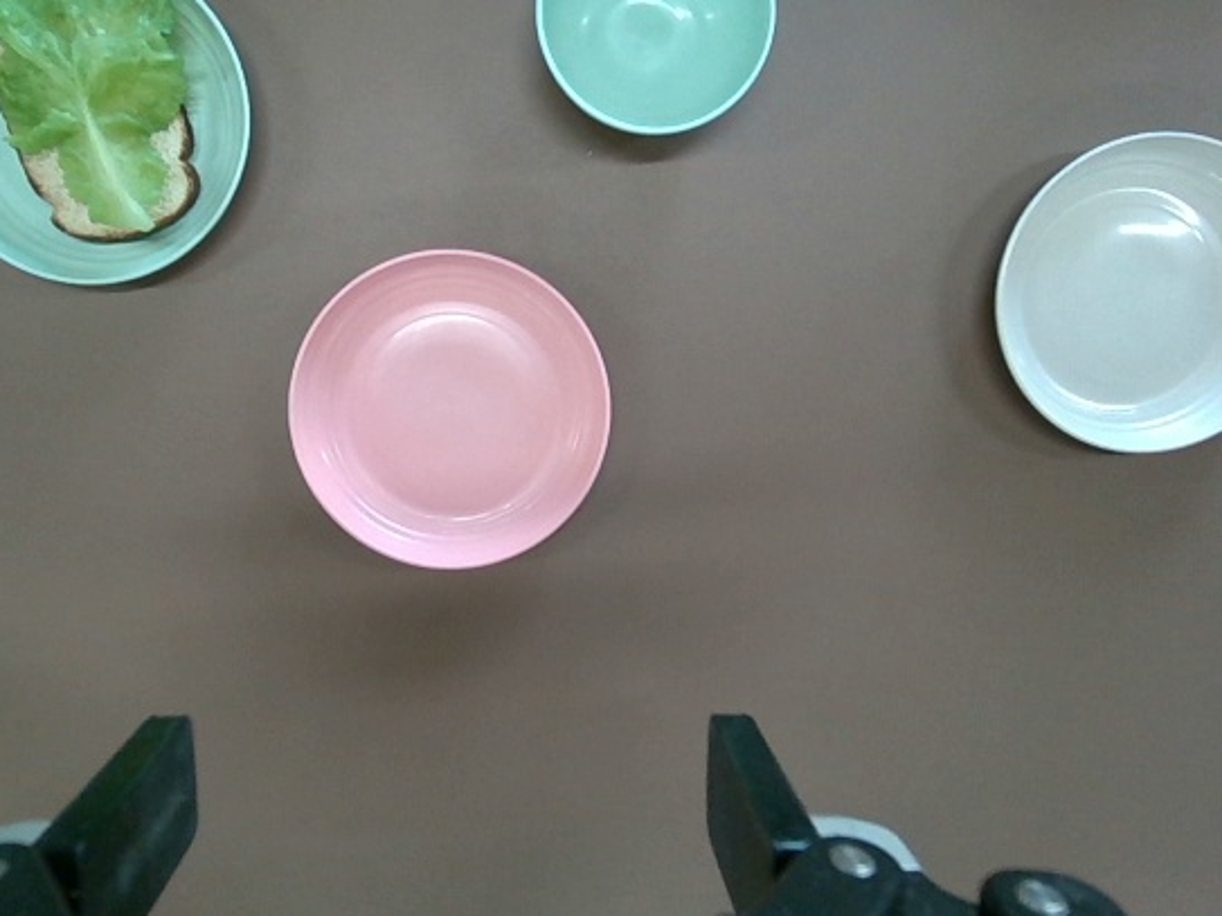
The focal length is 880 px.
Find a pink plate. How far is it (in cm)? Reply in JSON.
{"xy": [448, 410], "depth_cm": 55.8}
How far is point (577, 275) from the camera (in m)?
0.550
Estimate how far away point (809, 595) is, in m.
0.571
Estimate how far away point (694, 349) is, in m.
0.555
